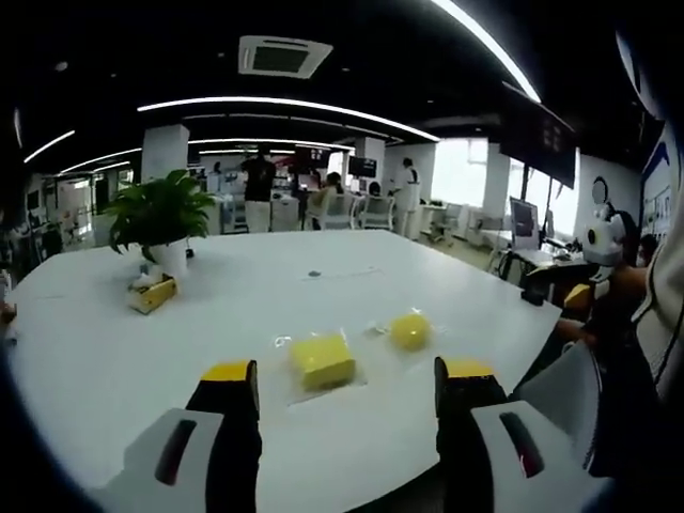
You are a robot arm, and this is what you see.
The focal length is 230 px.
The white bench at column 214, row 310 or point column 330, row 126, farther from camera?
point column 330, row 126
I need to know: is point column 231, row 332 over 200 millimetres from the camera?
yes
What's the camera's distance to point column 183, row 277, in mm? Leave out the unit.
551
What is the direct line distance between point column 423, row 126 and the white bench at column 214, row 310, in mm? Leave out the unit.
5721
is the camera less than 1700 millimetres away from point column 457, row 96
no
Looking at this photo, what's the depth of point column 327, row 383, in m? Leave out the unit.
0.306
